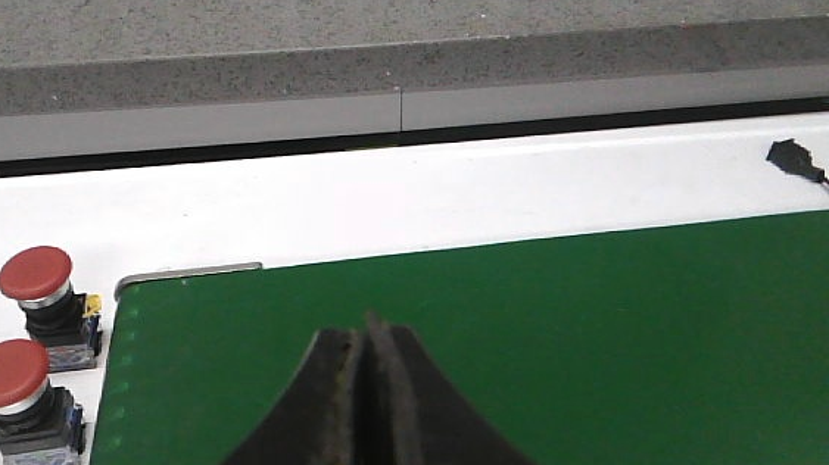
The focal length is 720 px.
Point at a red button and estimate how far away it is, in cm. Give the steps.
Location: (36, 274)
Edge pixels: (0, 272), (69, 272)
Size in the image = 69 − 0 = 69 px
True size ≈ 3.6 cm
Distance = focal length × true size / size in the image = 720 × 3.6 / 69 = 37.6 cm
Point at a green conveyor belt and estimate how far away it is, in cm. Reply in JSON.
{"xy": [647, 359], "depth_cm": 34.4}
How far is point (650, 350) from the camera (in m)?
0.348
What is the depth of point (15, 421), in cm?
35.0
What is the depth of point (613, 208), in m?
0.524
